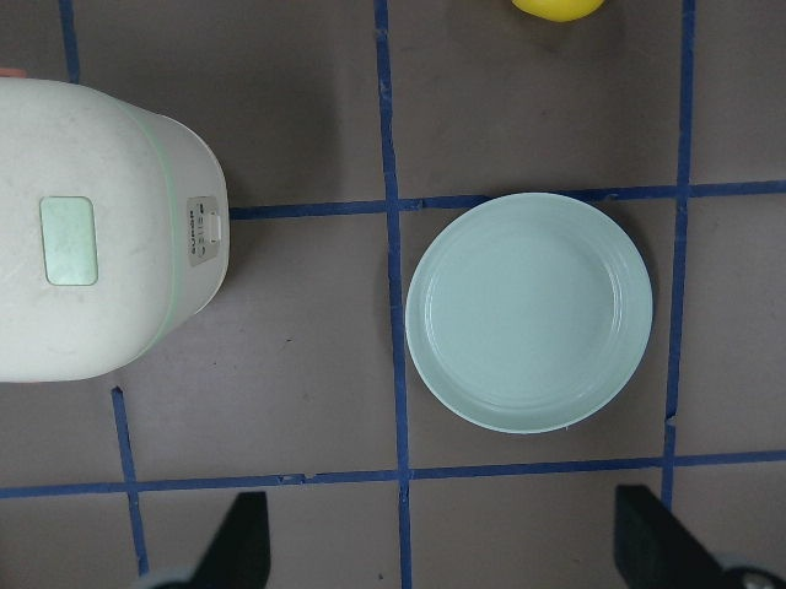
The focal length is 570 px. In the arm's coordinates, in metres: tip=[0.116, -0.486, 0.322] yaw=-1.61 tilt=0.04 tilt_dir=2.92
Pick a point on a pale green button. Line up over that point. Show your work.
Pale green button: pixel (66, 215)
Where the gripper would land: (414, 315)
Gap right in the image ≈ -0.177 m
Gap up in the image ≈ 0.085 m
Image right, in the arm's axes = (cos(yaw), sin(yaw)) = (cos(-1.61), sin(-1.61)) = (-0.039, -0.999)
Image up, in the arm's axes = (-sin(yaw), cos(yaw)) = (0.999, -0.039)
Move = gap right × image right + gap up × image up = -0.177 × (-0.039, -0.999) + 0.085 × (0.999, -0.039) = (0.092, 0.174) m
Target = tip + move = (0.116, -0.486) + (0.092, 0.174) = (0.208, -0.312) m
Distance to move = √(0.092² + 0.174²) = 0.197 m
Lined up to begin with (within 0.02 m)? 0.197 ≥ 0.02, so no
